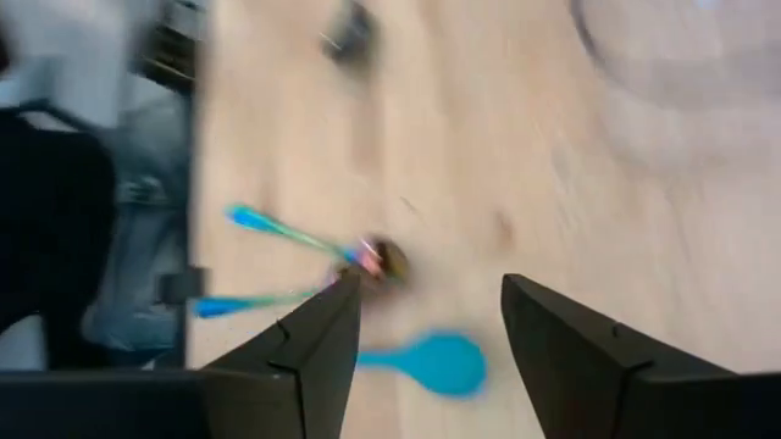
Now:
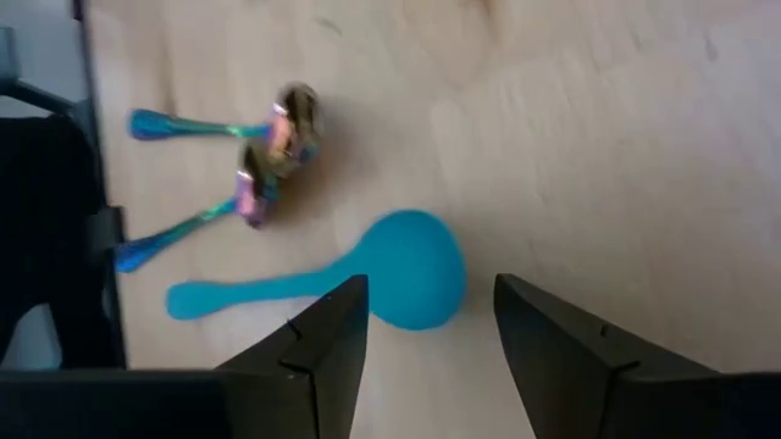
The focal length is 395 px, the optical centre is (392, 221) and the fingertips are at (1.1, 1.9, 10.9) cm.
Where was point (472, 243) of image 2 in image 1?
[494, 352]
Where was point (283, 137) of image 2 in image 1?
[372, 270]
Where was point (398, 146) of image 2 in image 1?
[443, 291]
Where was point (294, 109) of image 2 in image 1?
[387, 257]
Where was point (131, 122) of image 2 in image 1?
[233, 210]
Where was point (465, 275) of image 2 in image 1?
[486, 370]
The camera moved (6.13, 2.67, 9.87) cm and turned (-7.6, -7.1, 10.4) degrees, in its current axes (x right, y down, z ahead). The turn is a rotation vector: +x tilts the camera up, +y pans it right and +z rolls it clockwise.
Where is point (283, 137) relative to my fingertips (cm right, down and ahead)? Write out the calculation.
Match in image 1: (372, 270)
Lens distortion: small
Corrected for the turn = (372, 270) rotated by (7.6, 7.1, -10.4) degrees = (425, 216)
Disparity in x = 425 − 283 = 142 px
Pixels from centre = 425 − 392 = 33 px
Depth = (focal length × move right − pixels from centre × move ahead) ÷ disparity = (395 × 6.13 − 33 × 9.87) ÷ 142 = (2421.35 − 325.71) ÷ 142 = 2095.64 ÷ 142 = 14.8 cm
Right of the camera = (x − centre x) × depth ÷ focal length = (283 − 392) × 14.8 ÷ 395 = -4.1 cm
Down from the camera = (y − centre y) × depth ÷ focal length = (137 − 221) × 14.8 ÷ 395 = -3.1 cm
Offset = (right, down, depth) − fingertips = (-4.1, -3.1, 14.8) − (1.1, 1.9, 10.9) = (-5.2, -5.0, 3.9) cm
Is that point where the fingertips would close? no
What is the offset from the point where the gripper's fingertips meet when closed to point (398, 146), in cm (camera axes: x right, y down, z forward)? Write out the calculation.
Match in image 1: (443, 291)
Lens distortion: small
Corrected for the turn = (443, 291) rotated by (7.6, 7.1, -10.4) degrees = (500, 224)
Disparity in x = 500 − 398 = 102 px
Pixels from centre = 500 − 392 = 108 px
Depth = (focal length × move right − pixels from centre × move ahead) ÷ disparity = (395 × 6.13 − 108 × 9.87) ÷ 102 = (2421.35 − 1065.96) ÷ 102 = 1355.39 ÷ 102 = 13.3 cm
Right of the camera = (x − centre x) × depth ÷ focal length = (398 − 392) × 13.3 ÷ 395 = 0.2 cm
Down from the camera = (y − centre y) × depth ÷ focal length = (146 − 221) × 13.3 ÷ 395 = -2.5 cm
Offset = (right, down, depth) − fingertips = (0.2, -2.5, 13.3) − (1.1, 1.9, 10.9) = (-0.9, -4.4, 2.4) cm
Is that point where the fingertips would close? no
